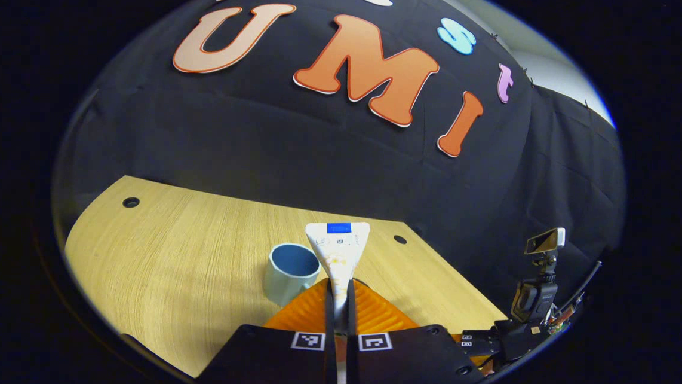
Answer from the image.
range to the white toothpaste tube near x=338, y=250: 13.3 cm
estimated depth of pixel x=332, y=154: 53.9 cm
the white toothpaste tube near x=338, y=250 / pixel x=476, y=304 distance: 61.1 cm
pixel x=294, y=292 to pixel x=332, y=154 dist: 42.0 cm
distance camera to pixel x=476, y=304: 37.6 cm
